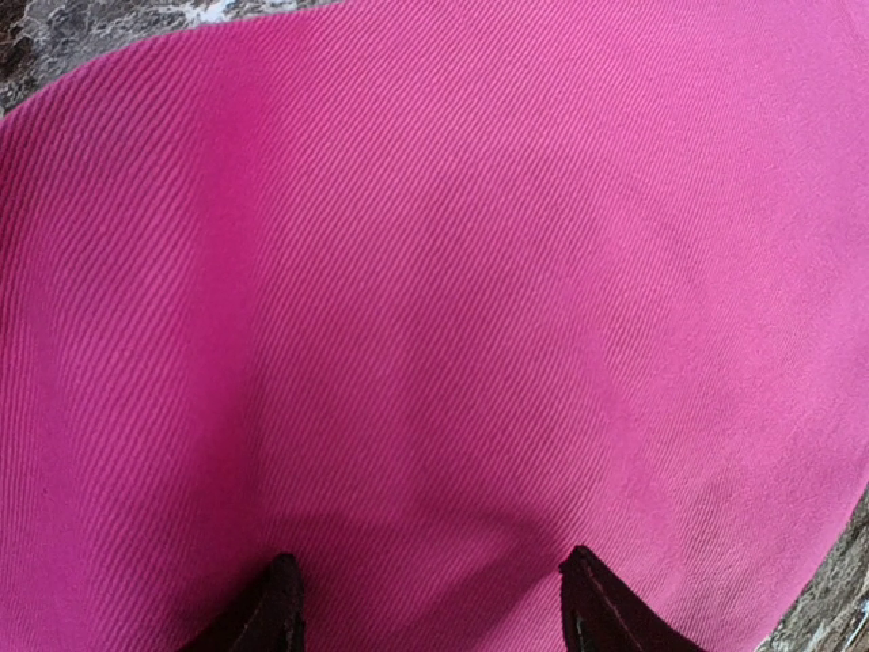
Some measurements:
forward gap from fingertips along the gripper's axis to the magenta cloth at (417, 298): 1 inch
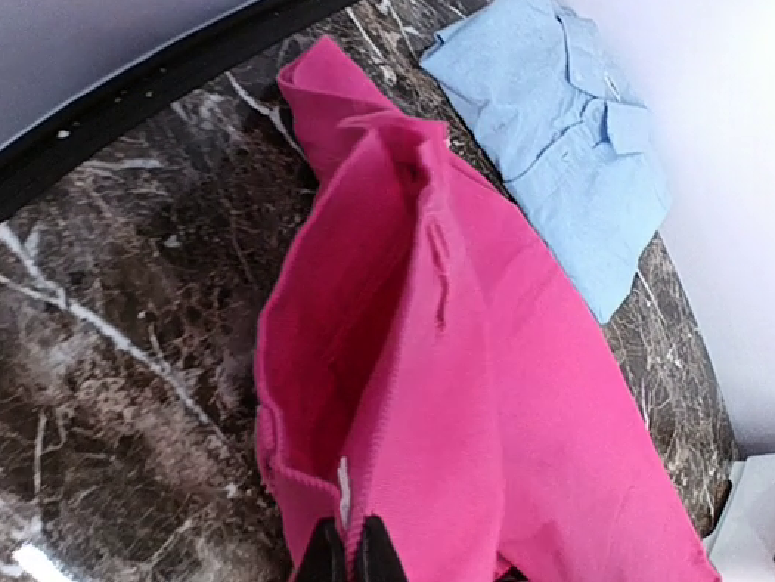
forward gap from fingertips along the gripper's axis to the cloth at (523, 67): 13 inches
